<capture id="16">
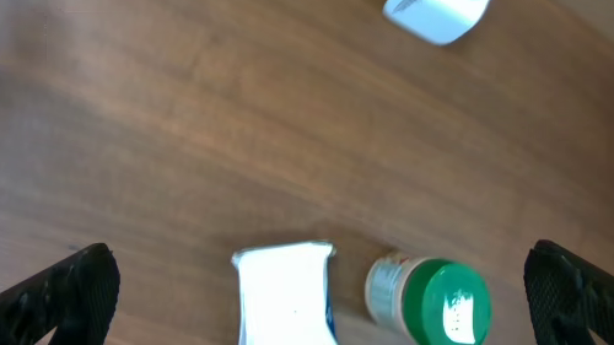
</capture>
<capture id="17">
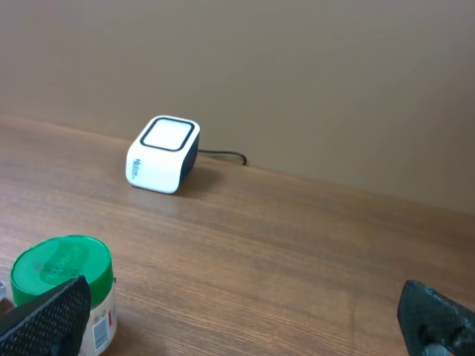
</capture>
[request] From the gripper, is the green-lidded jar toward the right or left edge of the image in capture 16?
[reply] right
